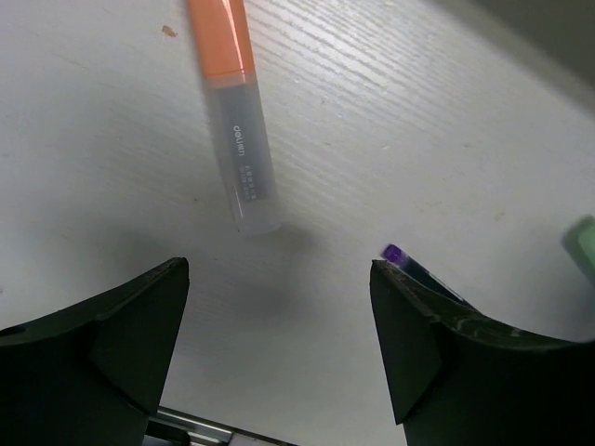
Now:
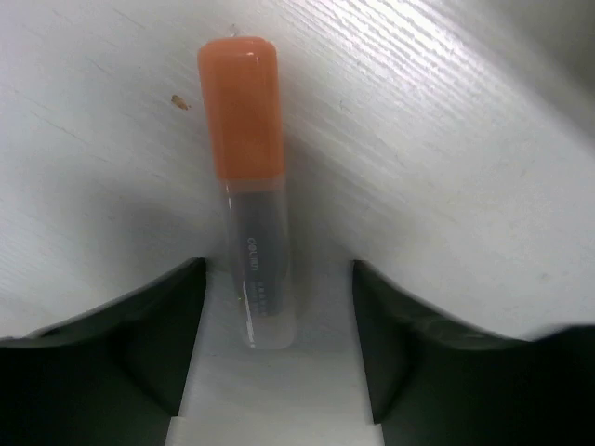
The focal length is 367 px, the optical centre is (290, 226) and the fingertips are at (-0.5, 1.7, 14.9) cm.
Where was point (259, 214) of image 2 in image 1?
[239, 105]
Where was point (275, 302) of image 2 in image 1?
[262, 188]
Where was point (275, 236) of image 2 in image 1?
[256, 126]
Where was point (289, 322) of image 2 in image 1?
[277, 209]
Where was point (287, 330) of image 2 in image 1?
[275, 214]
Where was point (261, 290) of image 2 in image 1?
[249, 174]
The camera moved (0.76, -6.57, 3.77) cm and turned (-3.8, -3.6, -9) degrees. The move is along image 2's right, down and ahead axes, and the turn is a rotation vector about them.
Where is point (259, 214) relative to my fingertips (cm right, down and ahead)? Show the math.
Match in image 1: (239, 105)
Lens distortion: small
With the camera's turn undone = (239, 105) rotated by (3.8, 3.6, 9) degrees = (283, 73)
Parallax in y = 73 - 214 = -141 px
Pixels from centre = 73 - 226 = -153 px
Depth = (focal length * move down - pixels from centre * move ahead) / parallax = (367 * (-6.57) - (-153) * 3.77) / (-141) = (-2411.19 - (-576.81)) / (-141) = -1834.38 / (-141) = 13.0 cm
Right of the camera = (x - centre x) * depth / focal length = (259 - 290) * 13.0 / 367 = -1.1 cm
Down from the camera = (y - centre y) * depth / focal length = (214 - 226) * 13.0 / 367 = -0.4 cm
Offset = (right, down, depth) - fingertips = (-1.1, -0.4, 13.0) - (-0.5, 1.7, 14.9) = (-0.6, -2.1, -1.9) cm
Would the fingertips close on that exact spot? no
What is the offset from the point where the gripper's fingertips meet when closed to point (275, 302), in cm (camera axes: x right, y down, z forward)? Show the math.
Match in image 1: (262, 188)
Lens distortion: small
With the camera's turn undone = (262, 188) rotated by (3.8, 3.6, 9) degrees = (293, 161)
Parallax in y = 161 - 302 = -141 px
Pixels from centre = 161 - 226 = -65 px
Depth = (focal length * move down - pixels from centre * move ahead) / parallax = (367 * (-6.57) - (-65) * 3.77) / (-141) = (-2411.19 - (-245.05)) / (-141) = -2166.14 / (-141) = 15.4 cm
Right of the camera = (x - centre x) * depth / focal length = (275 - 290) * 15.4 / 367 = -0.6 cm
Down from the camera = (y - centre y) * depth / focal length = (302 - 226) * 15.4 / 367 = 3.2 cm
Offset = (right, down, depth) - fingertips = (-0.6, 3.2, 15.4) - (-0.5, 1.7, 14.9) = (-0.1, 1.5, 0.5) cm
Would the fingertips close on that exact spot? maybe
